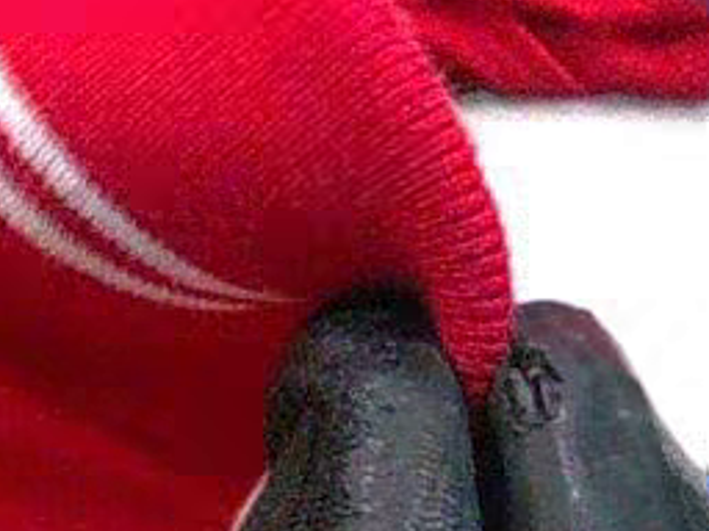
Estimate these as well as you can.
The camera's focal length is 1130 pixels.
[INFO] pixel 425,488 depth (from camera): 65 mm
[INFO] distance from camera to pixel 635,112: 450 mm
[INFO] distance from camera to pixel 588,360: 76 mm
[INFO] line length pixel 438,369 to pixel 425,488: 11 mm
[INFO] viewer distance to pixel 134,164: 90 mm
[INFO] pixel 378,311 distance to camera: 82 mm
